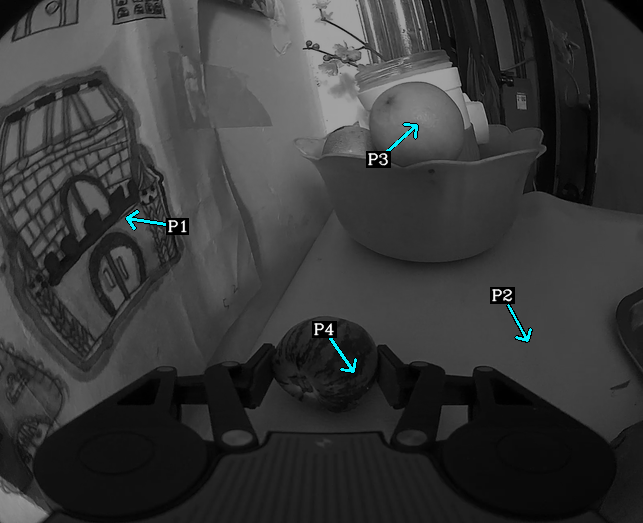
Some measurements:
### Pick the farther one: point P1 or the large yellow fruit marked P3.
large yellow fruit marked P3

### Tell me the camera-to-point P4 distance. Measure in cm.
12.3

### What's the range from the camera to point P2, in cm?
15.1

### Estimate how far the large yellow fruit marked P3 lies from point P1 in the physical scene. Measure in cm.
14.0

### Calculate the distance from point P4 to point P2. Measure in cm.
11.6

